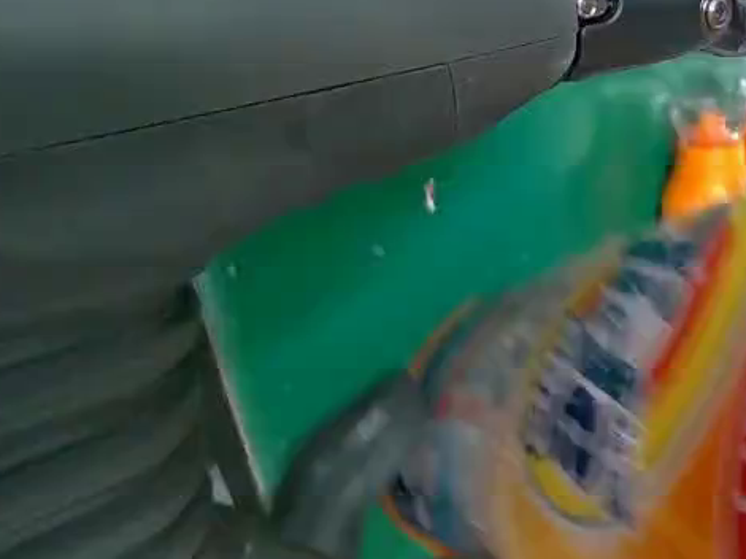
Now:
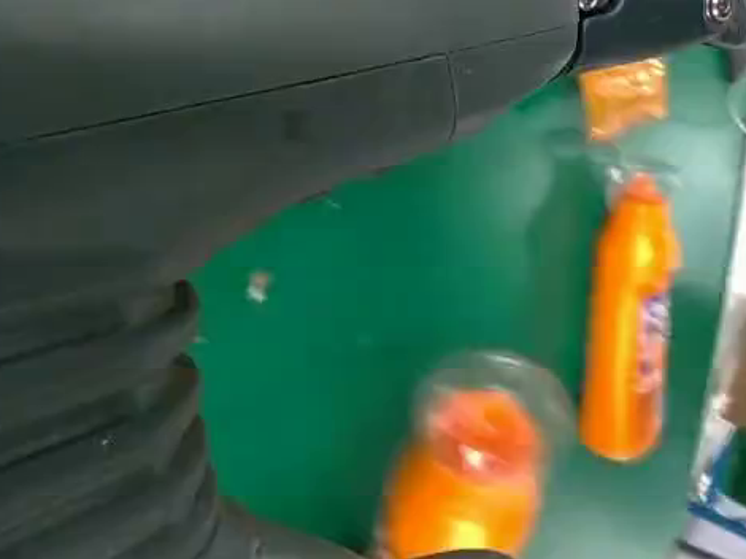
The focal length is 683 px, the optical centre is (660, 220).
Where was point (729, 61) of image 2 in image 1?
out of view
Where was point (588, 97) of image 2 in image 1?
out of view
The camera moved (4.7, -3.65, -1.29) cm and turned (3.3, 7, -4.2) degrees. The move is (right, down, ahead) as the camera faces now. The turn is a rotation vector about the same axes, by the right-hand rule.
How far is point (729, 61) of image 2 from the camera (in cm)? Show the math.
Same point in image 1: out of view, so can't triangulate
Estimated depth ≈ 73.5 cm
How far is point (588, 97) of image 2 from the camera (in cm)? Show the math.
Same point in image 1: out of view, so can't triangulate
Estimated depth ≈ 45.9 cm
